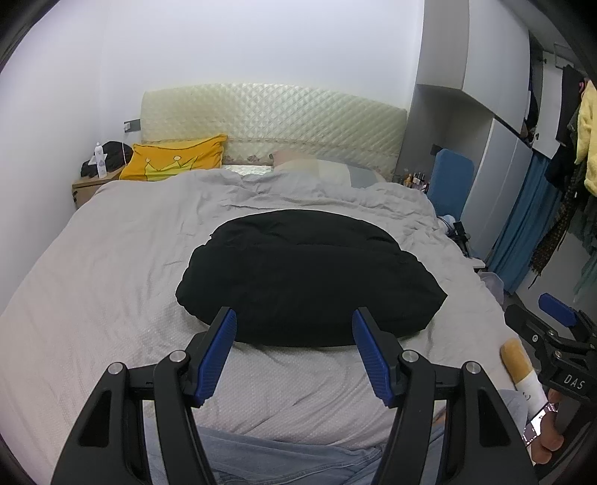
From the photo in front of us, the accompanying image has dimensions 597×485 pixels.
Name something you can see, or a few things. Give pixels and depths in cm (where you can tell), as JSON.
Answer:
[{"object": "nightstand", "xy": [89, 186]}, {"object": "black puffy garment", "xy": [306, 276], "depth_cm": 42.0}, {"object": "grey bed", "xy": [112, 261], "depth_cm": 54.9}, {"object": "quilted headboard", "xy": [268, 119], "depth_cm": 123.4}, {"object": "yellow crown pillow", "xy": [175, 164], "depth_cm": 108.5}]

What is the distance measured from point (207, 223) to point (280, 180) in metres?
0.389

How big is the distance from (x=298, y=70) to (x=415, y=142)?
3.154 feet

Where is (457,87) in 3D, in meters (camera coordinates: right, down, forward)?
(0.899, -0.898, 0.766)

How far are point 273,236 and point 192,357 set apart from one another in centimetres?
43.4

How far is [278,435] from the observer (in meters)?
0.286

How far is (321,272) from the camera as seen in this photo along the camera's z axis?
42.8 cm

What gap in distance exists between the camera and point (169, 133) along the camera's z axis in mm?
1180

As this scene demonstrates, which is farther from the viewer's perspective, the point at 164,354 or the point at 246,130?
the point at 246,130

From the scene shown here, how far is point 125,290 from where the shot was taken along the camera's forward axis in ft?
1.577

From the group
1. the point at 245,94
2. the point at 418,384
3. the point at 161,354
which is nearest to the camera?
the point at 418,384

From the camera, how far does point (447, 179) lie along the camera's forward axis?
3.621ft

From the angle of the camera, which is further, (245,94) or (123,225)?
(245,94)

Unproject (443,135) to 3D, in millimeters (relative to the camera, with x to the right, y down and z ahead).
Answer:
(1163, -902, 1344)

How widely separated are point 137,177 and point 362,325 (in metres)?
1.347

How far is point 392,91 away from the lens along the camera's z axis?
1.204 meters

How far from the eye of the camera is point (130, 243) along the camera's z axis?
0.619 m

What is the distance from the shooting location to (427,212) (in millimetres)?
1079
